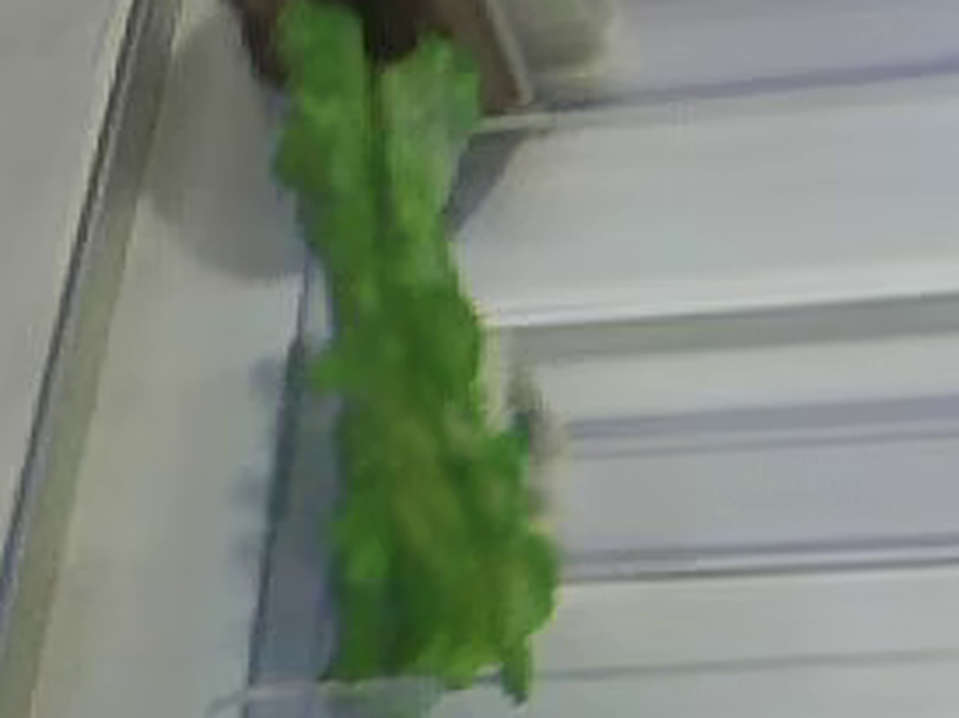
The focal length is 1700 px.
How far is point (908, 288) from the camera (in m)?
0.338
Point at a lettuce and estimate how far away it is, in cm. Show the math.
Pixel: (442, 562)
Endpoints: (388, 66), (448, 687)
Apparent size = √((448 - 388)² + (687 - 66)²) = 624 px
Physical size ≈ 8.8 cm
Distance = focal length × physical size / apparent size = 1700 × 8.8 / 624 = 24.0 cm
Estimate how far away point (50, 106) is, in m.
0.397
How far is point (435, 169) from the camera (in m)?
0.246
